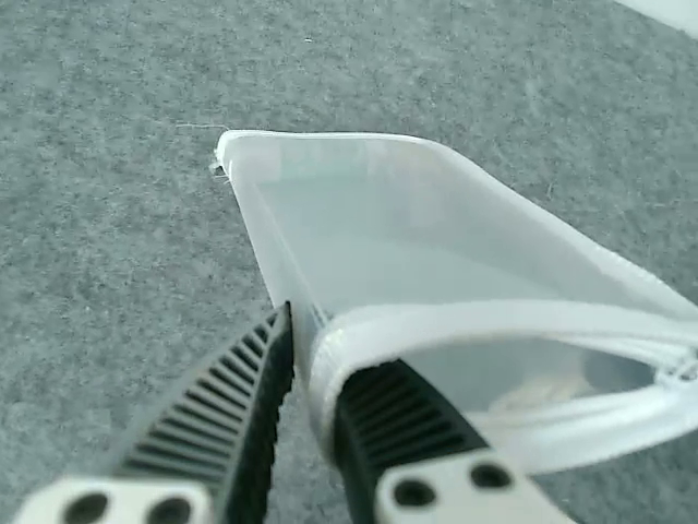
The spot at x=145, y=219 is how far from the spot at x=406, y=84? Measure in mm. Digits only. 205
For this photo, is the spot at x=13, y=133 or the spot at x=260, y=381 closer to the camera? spot at x=260, y=381
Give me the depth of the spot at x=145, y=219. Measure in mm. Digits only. 288
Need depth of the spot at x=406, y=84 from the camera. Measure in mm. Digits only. 359
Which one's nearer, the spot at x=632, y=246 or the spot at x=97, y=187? spot at x=97, y=187
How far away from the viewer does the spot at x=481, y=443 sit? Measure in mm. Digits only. 83
